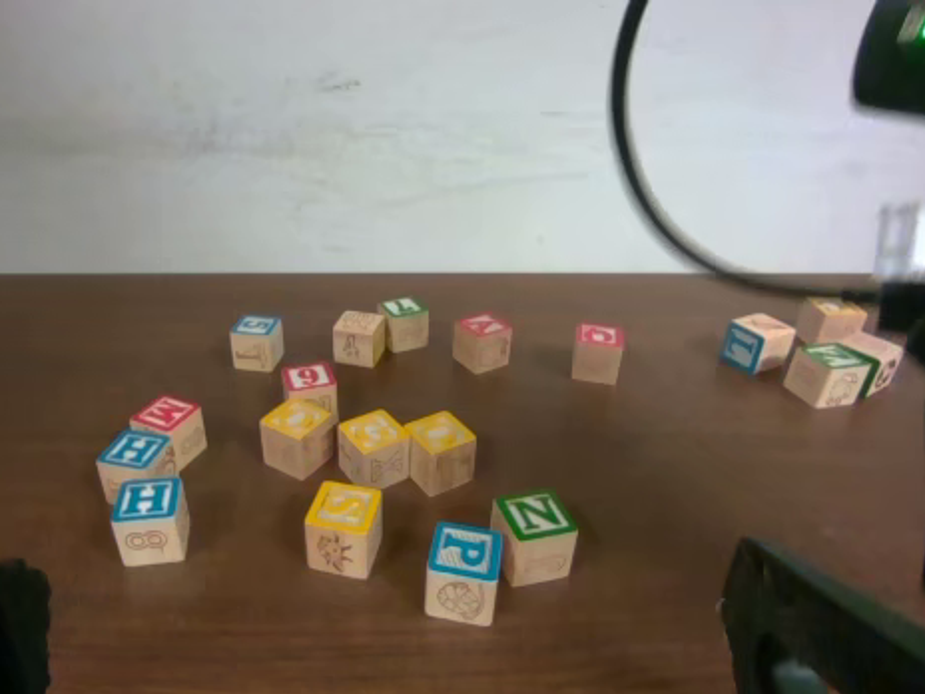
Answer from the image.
Q1. Suppose the picture is rotated 270 degrees clockwise. Is the blue-faced cube @ (150, 509) then in the bottom or top half?
A1. Bottom.

Q2. To help a person at the camera spot the blue-faced cube @ (150, 509), should I tell them it's left or right of the stray cube @ (465, 561)?
A2. Left.

